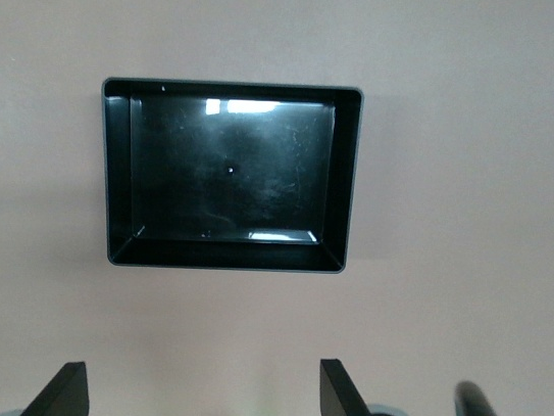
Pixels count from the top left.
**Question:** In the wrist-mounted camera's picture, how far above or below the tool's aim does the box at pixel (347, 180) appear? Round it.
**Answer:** Up: 0.07 m

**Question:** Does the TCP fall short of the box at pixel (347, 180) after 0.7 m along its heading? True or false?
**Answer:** False

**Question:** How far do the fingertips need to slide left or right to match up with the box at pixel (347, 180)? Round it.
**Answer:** Right: 0.17 m

